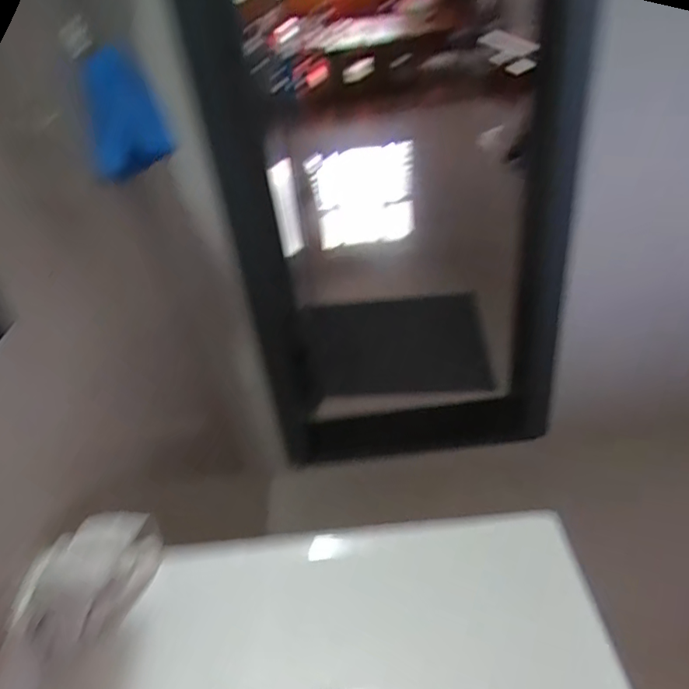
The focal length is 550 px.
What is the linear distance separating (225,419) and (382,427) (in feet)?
1.61

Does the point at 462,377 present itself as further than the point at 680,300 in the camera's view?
Yes

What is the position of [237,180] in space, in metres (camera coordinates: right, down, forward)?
(-0.251, -0.384, 1.282)

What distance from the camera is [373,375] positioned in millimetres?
1626

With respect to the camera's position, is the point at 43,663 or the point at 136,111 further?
the point at 136,111

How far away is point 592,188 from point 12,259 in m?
1.32

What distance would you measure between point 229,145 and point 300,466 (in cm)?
89.2

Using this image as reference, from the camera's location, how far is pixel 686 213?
3.405 feet

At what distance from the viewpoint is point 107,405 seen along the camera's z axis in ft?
5.17

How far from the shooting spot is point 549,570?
454 millimetres

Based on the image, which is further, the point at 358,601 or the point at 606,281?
the point at 606,281

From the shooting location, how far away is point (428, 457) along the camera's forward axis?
160.6 centimetres

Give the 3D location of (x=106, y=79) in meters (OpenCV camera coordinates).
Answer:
(-0.325, -0.361, 0.745)

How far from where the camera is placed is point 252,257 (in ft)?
4.69

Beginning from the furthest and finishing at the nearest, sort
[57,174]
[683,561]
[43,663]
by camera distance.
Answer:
[683,561]
[57,174]
[43,663]

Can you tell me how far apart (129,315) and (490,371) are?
1.02 m

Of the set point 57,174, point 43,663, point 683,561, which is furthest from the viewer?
point 683,561

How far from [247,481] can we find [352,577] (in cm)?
124.1

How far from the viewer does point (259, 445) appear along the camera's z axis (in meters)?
1.59

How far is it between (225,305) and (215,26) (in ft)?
2.05

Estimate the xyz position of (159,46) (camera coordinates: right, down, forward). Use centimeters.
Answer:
(-32.2, -52.0, 95.3)

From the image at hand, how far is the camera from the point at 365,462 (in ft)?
5.24

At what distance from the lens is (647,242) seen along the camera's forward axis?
1.16m
